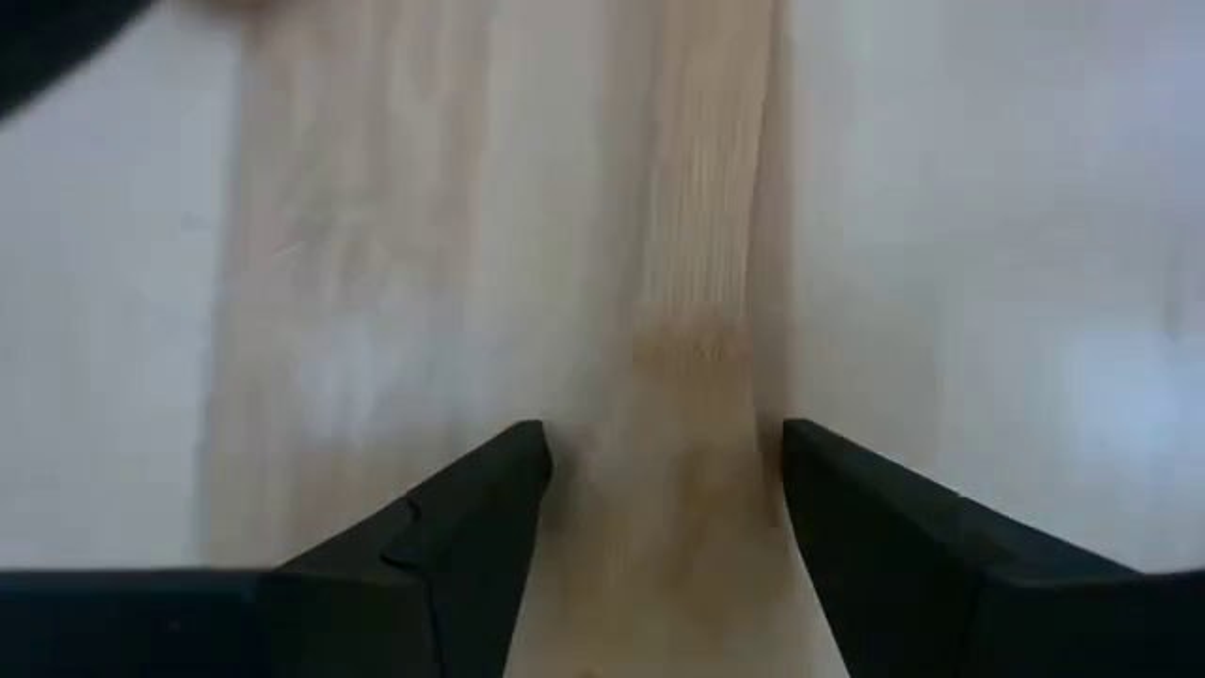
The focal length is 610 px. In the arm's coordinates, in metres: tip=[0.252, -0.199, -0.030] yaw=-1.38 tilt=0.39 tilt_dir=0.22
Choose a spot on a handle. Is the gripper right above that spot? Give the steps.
Handle: at (661, 445)
Going straight down, the gripper lands at: (662, 451)
Gap right in the picture ≈ -0.002 m
Gap up in the picture ≈ 0.002 m
Picture right, in the arm's axes = (cos(yaw), sin(yaw)) = (cos(-1.38), sin(-1.38)) = (0.190, -0.982)
Picture up, in the arm's axes = (-sin(yaw), cos(yaw)) = (0.982, 0.190)
Move = gap right × picture right + gap up × picture up = -0.002 × (0.190, -0.982) + 0.002 × (0.982, 0.190) = (0.002, 0.002) m
Goal = tip + move = (0.252, -0.199) + (0.002, 0.002) = (0.254, -0.197) m
Length of the move = √(0.002² + 0.002²) = 0.003 m
Lined up (within 0.02 m)? 0.003 < 0.02, so yes
